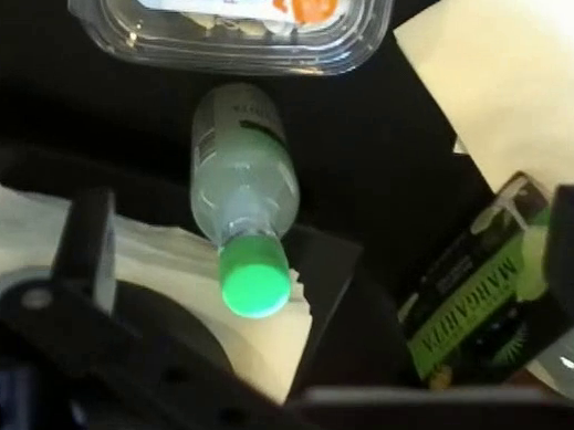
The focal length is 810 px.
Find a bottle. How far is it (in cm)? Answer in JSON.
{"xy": [244, 193], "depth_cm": 32.0}
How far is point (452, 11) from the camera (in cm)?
41.4
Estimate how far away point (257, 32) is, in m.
0.373
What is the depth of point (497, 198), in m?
0.448
